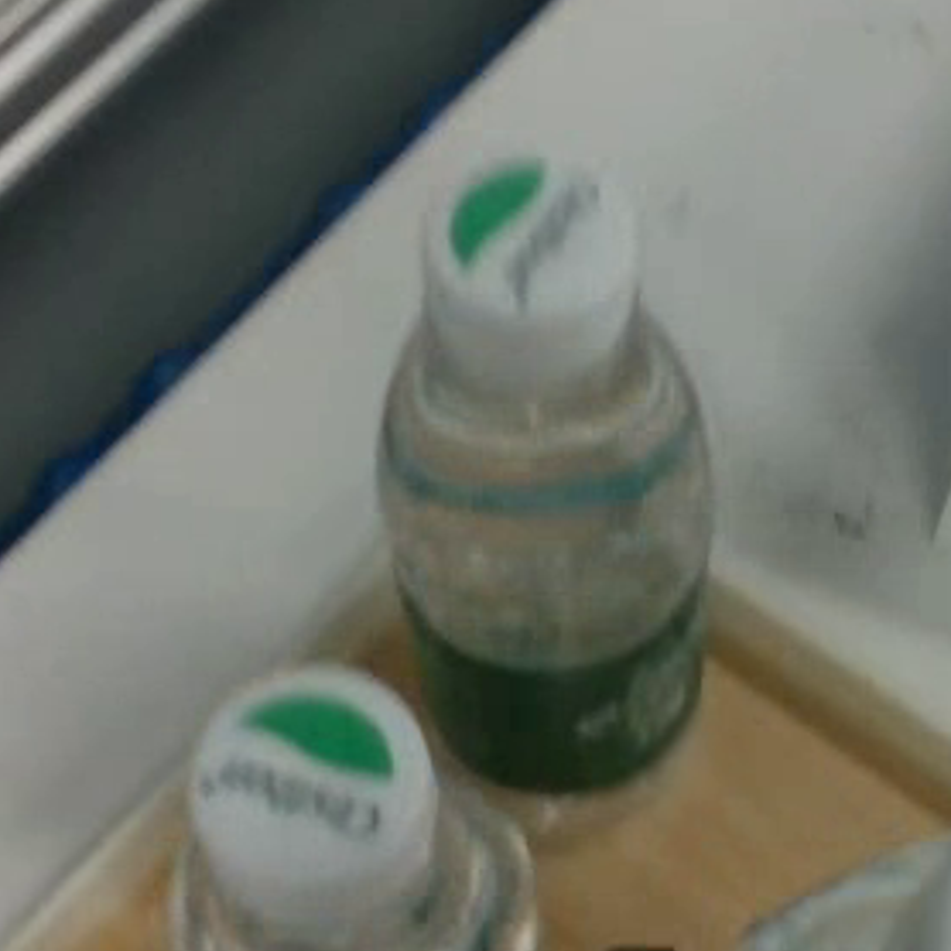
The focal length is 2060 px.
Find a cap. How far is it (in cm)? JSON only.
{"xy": [535, 241], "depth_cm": 30.5}
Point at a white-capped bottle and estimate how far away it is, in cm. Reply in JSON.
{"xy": [542, 439], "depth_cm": 32.4}
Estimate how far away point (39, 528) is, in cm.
48.9
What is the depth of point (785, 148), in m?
0.544
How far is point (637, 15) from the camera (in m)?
0.563
